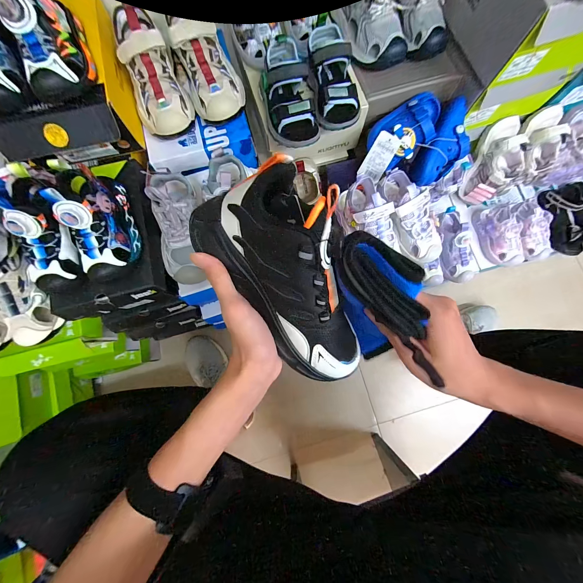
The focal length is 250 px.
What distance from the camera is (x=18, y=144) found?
1.269 ft

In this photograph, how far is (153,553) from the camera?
0.210 metres

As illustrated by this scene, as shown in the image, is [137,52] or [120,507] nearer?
[120,507]

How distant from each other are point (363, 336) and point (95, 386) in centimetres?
83.7

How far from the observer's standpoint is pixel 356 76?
0.505 metres

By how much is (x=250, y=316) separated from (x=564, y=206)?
3.142ft

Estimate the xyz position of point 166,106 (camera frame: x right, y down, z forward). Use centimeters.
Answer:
(-22.0, -32.5, 44.9)

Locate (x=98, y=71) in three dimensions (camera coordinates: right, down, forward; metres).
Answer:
(-0.293, -0.333, 0.386)

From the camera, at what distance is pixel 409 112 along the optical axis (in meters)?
0.480

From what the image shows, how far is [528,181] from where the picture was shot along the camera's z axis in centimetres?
66.2

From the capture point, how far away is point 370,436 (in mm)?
740

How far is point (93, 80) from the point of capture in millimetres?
376

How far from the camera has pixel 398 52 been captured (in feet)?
1.583

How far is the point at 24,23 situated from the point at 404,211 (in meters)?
0.600

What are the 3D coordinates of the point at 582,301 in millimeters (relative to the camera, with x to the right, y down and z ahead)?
(970, 33, 849)

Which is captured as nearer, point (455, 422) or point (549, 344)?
point (549, 344)

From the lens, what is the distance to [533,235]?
672mm

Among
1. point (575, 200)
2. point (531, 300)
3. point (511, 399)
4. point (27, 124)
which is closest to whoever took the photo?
point (511, 399)

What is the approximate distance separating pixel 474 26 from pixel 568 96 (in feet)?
1.059

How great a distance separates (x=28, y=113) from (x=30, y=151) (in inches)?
2.08

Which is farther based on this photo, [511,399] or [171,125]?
[171,125]

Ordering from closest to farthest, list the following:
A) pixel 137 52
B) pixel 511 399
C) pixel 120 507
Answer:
pixel 120 507 → pixel 511 399 → pixel 137 52

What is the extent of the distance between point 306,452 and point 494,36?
0.996 meters
